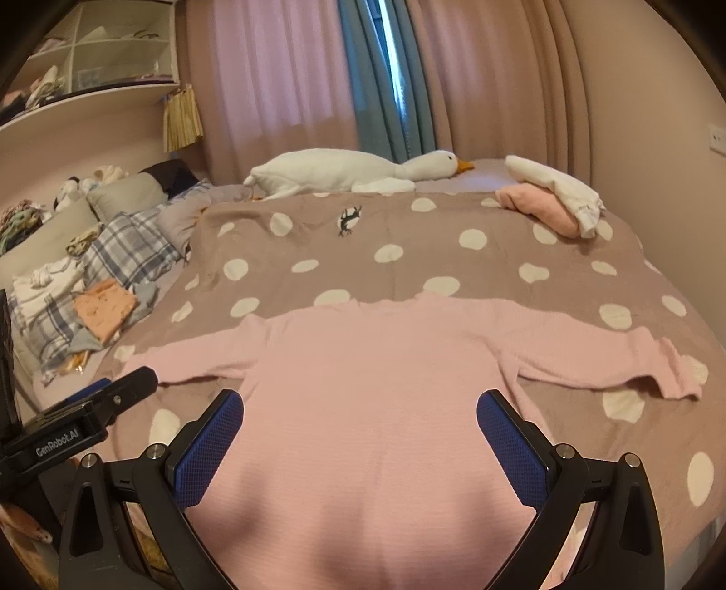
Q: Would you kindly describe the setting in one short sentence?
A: This is a bedroom with a bed covered by a brownish blanket with pale spots.
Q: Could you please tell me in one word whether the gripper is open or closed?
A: Open
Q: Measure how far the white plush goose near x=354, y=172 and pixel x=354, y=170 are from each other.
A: About 0.007 m, straight-line.
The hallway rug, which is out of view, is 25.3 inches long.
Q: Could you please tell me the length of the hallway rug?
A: The hallway rug is 25.3 inches long.
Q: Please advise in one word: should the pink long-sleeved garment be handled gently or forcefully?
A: Gently
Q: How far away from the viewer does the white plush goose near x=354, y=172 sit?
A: Approximately 0.835 m.
